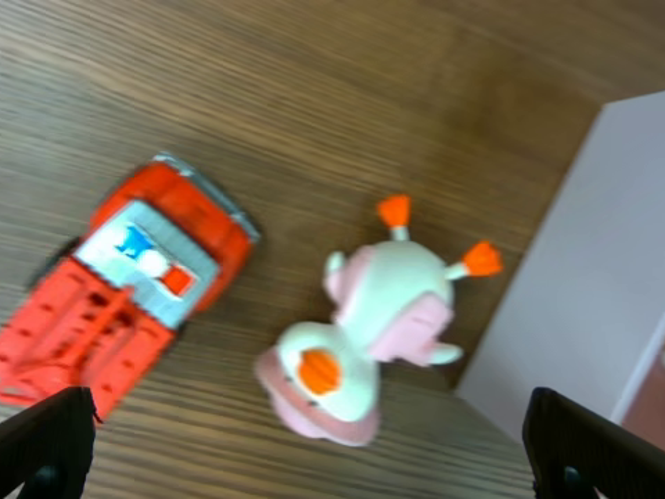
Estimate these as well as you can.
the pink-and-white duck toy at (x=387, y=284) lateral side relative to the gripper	right
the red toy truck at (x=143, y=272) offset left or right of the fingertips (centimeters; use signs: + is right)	-5.5
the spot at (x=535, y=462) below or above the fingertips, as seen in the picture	below
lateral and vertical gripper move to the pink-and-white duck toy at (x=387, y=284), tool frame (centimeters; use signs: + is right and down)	[3.4, 2.9]
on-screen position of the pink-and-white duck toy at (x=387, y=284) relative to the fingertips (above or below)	above
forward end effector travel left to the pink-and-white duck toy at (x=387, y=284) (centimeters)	10.2
